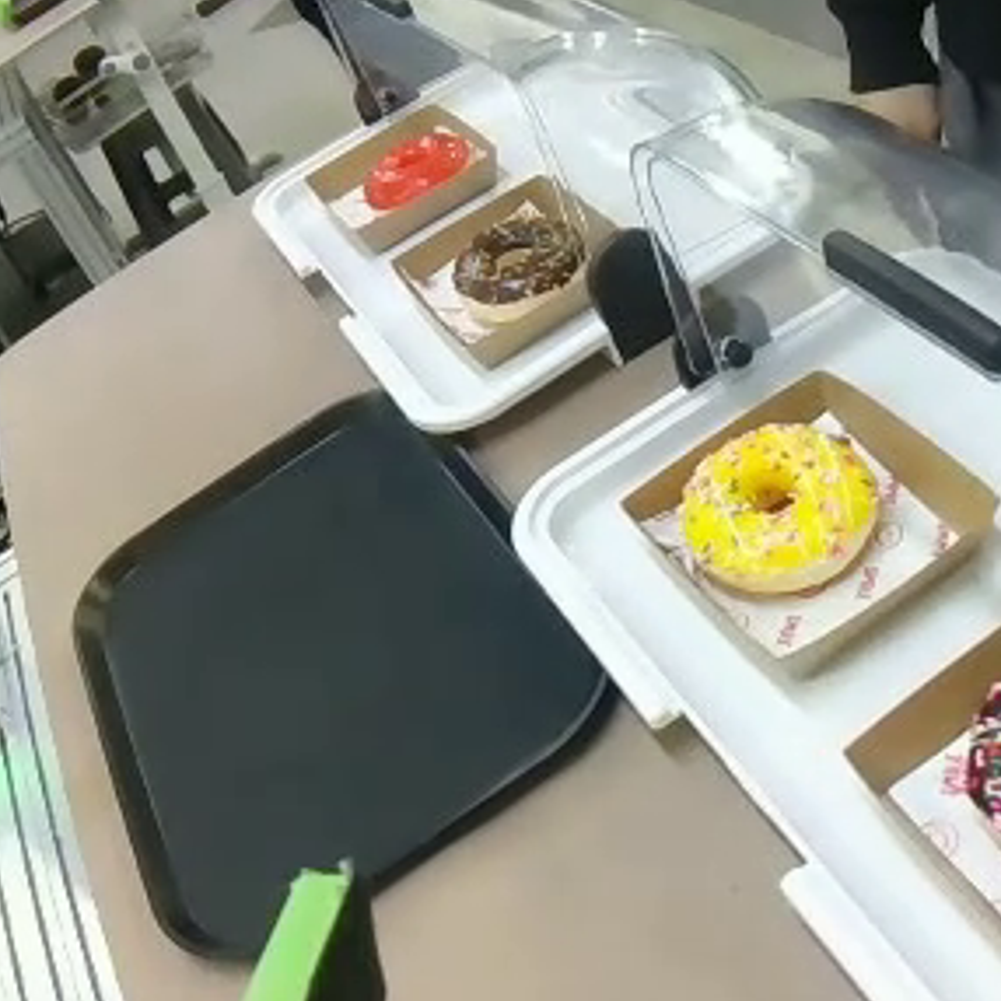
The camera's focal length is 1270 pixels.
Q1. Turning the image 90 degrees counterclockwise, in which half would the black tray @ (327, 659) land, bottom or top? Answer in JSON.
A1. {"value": "bottom"}

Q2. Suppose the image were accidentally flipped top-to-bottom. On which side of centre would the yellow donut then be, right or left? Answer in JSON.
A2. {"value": "right"}

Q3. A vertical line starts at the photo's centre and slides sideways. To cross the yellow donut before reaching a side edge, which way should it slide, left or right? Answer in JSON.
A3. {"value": "right"}

